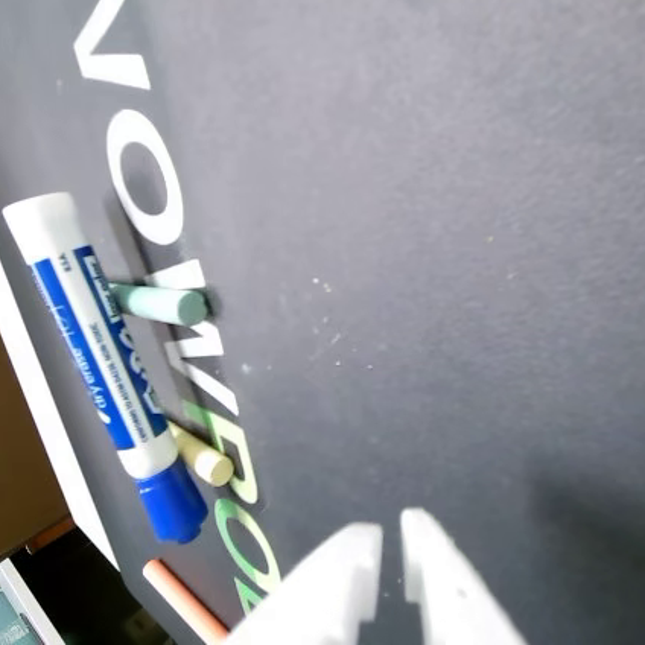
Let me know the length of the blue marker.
around 11.7 cm
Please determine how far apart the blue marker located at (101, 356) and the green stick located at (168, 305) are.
About 3.3 cm, straight-line.
